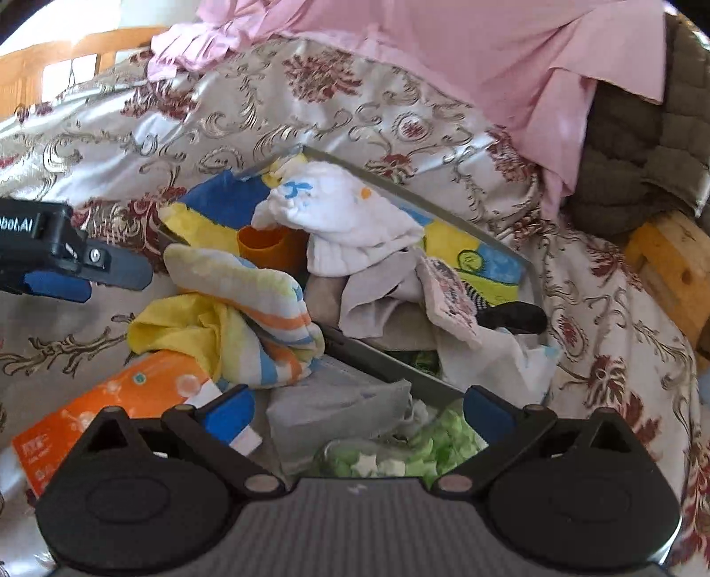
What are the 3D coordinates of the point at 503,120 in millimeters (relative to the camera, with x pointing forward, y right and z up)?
(694, 373, 485)

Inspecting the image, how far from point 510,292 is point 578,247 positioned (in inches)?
9.34

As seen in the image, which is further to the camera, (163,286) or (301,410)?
(163,286)

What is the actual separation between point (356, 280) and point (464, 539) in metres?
0.199

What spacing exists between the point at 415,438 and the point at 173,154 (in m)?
0.436

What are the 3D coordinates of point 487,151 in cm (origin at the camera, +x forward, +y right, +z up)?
(47.5, 21.2, 26.2)

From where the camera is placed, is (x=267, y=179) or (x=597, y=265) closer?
(x=267, y=179)

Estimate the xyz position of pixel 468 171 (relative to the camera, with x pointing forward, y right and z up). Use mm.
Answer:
(458, 168, 211)

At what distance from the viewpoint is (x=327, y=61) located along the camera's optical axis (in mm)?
485

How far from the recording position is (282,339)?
192 mm

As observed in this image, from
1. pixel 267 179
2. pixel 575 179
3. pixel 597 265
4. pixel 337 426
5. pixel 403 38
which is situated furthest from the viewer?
pixel 403 38

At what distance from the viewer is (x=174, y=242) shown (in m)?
0.224

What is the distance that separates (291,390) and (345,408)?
3.5 cm

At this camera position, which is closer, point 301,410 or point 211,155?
point 301,410

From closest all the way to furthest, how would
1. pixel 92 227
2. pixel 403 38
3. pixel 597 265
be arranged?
pixel 92 227, pixel 597 265, pixel 403 38

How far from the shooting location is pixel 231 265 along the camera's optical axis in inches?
7.07

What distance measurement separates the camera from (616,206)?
47.1 cm

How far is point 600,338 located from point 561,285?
5.14 inches

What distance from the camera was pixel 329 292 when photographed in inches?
8.73

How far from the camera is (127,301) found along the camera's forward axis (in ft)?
0.705

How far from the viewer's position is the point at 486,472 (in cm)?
5.9

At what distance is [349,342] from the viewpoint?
215 millimetres

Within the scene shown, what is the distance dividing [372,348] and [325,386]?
0.044m
